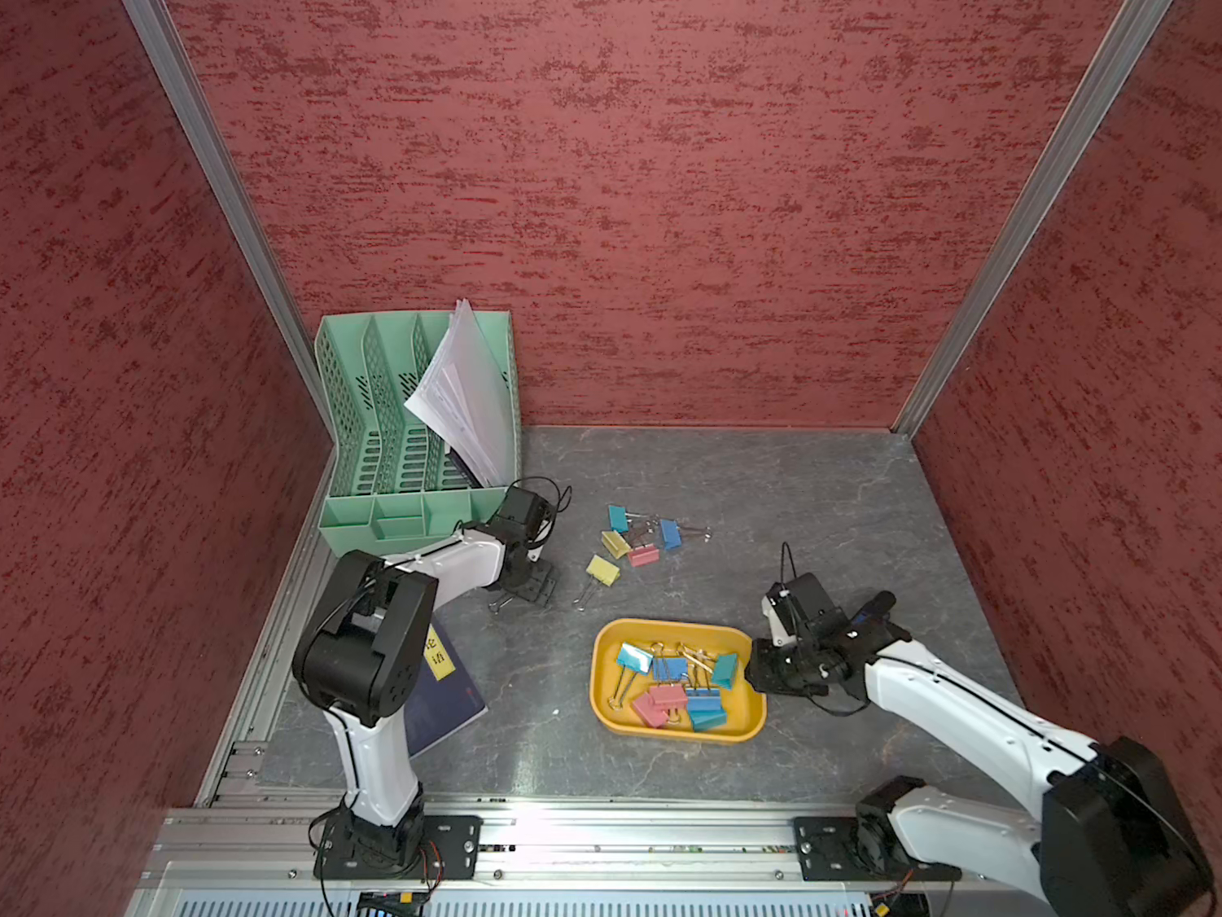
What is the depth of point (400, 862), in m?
0.672
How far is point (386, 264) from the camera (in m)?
0.981
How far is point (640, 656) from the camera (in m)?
0.900
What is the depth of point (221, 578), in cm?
88.7
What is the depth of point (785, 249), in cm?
95.8
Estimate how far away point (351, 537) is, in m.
0.995
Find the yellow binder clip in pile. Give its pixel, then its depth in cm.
(612, 541), 103.4 cm
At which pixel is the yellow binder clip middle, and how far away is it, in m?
(601, 570), 1.005 m
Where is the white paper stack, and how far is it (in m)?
(466, 397), 0.961 m
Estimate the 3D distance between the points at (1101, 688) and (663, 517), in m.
0.664
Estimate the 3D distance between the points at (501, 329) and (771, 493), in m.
0.593
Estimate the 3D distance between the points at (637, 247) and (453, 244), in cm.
29.7
